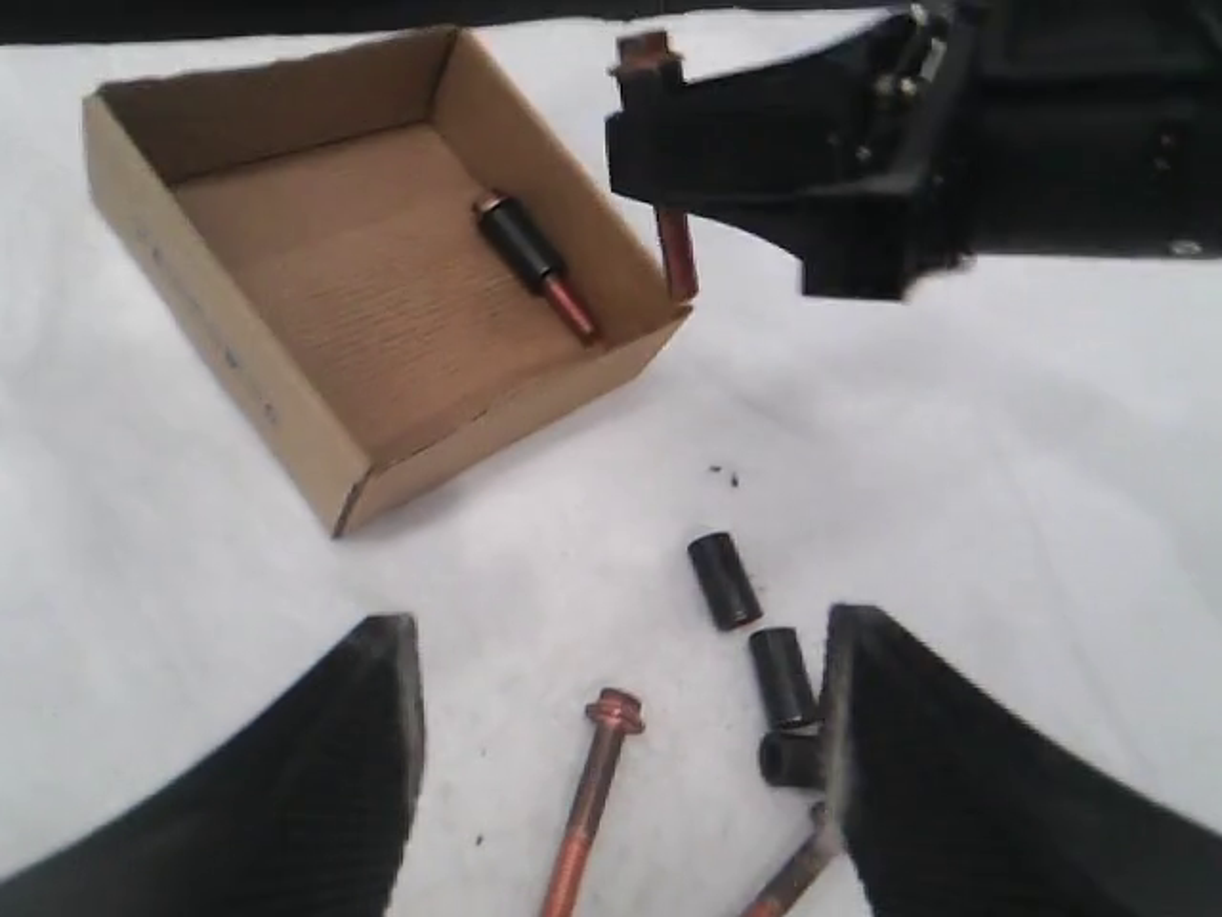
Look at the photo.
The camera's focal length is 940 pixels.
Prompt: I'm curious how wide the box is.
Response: 15.6 cm

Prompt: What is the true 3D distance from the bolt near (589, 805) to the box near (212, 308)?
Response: 19.0 cm

